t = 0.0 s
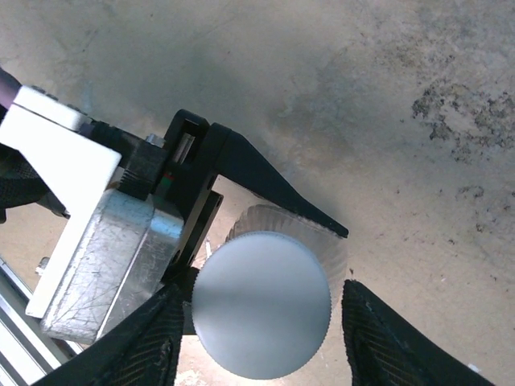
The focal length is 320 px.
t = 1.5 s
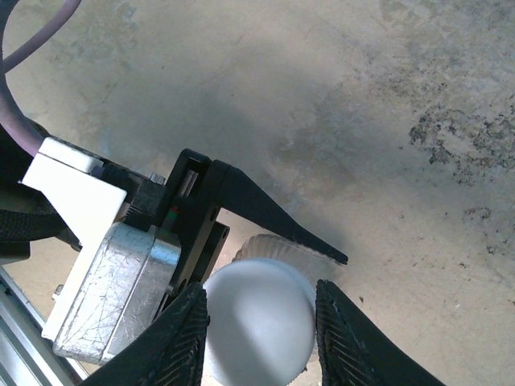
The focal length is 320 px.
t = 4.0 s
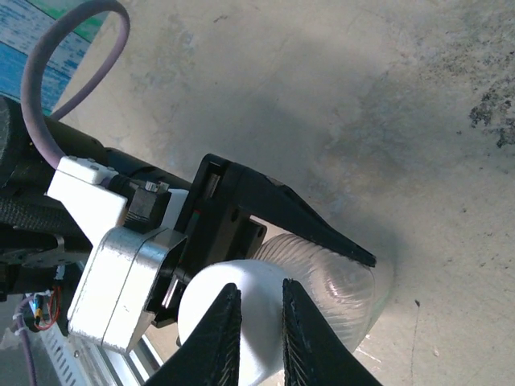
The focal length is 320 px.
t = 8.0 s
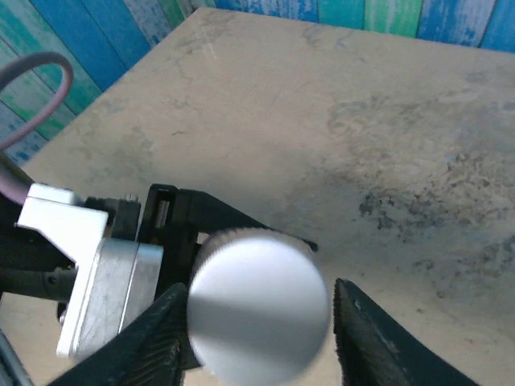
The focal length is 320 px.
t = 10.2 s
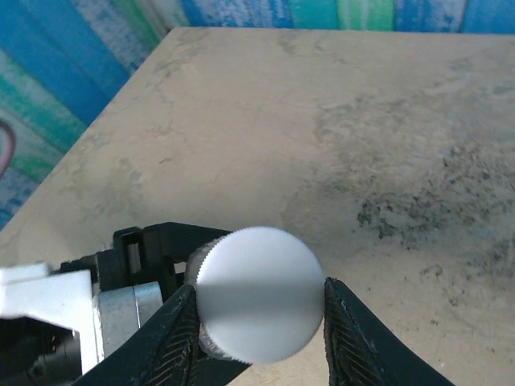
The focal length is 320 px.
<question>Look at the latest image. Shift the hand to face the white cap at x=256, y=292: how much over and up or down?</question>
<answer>Left 0.002 m; up 0.006 m.</answer>
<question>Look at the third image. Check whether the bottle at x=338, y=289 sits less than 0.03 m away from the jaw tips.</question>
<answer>No.</answer>
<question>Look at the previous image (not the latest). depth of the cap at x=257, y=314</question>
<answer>0.085 m.</answer>
